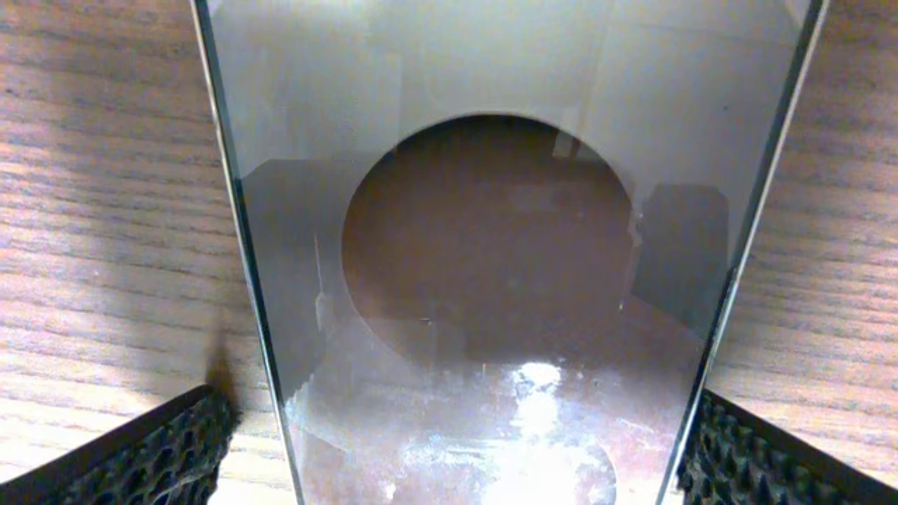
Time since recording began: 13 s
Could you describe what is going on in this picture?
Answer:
A flat, glossy panel with a dark circle on it is seen up close above a brownish, wood-grained surface. Two dark, textured gripper tips are at its left and right sides. Bright light and dim reflections show on its shiny face.
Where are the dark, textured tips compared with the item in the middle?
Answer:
On either side of it
What's the left-right separation from the fingertips to the point seen at (x=490, y=281) in cm? Reply in plain English.
Answer:
0.7 centimeters right to line up with the point seen at (x=490, y=281).
Where is the point seen at (x=490, y=281) vertically relative to where my hand is pointing, in the wrist camera image in cm? Answer in a sentence.
Answer:
Move 3.6 centimeters up.
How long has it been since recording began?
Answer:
It has been 13 seconds since recording began.
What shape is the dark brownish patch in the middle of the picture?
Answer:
It is roughly circular.
